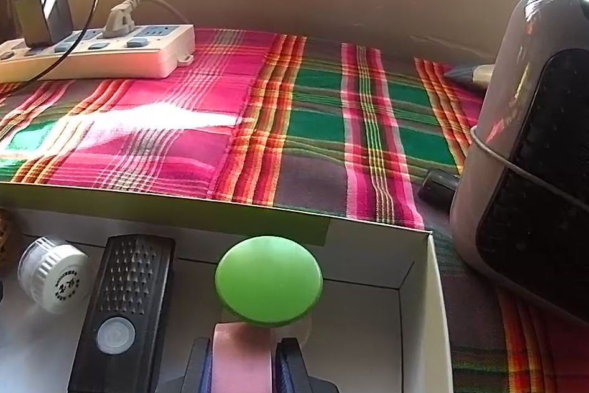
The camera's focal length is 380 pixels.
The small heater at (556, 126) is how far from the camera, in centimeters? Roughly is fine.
9cm

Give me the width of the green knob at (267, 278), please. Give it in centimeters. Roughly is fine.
3cm

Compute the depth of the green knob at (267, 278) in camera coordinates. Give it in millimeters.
116mm

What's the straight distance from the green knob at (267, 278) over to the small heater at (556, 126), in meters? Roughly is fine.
0.11m

